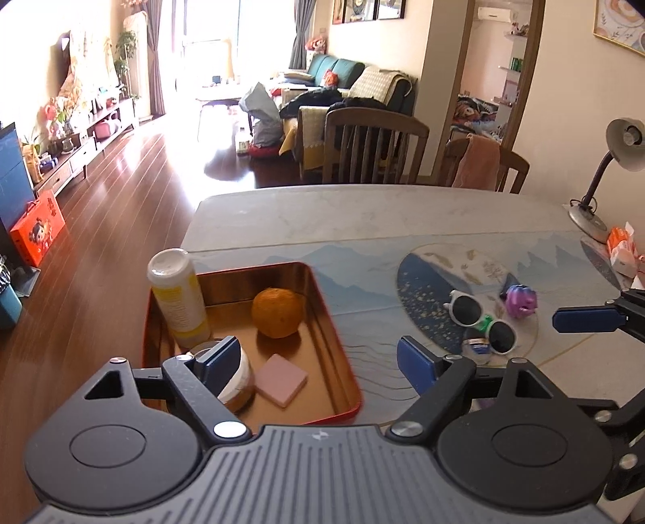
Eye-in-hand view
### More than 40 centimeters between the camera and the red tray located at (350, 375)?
No.

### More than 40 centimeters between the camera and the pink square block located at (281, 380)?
No.

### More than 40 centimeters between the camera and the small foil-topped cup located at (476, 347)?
No.

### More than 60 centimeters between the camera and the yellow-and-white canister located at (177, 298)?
No.

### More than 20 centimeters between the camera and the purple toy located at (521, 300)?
Yes.

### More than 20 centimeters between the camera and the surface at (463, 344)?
Yes.

